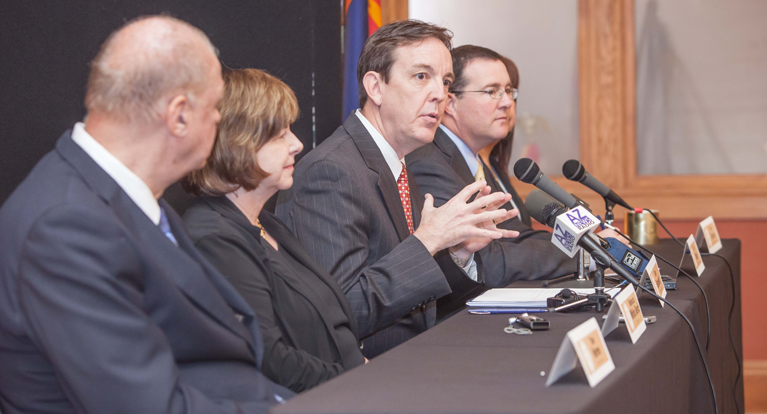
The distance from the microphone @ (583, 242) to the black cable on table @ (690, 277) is 0.35 m.
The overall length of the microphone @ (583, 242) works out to 0.25 m.
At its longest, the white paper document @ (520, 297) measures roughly 0.26 m.
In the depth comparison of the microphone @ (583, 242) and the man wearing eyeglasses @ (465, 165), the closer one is the microphone.
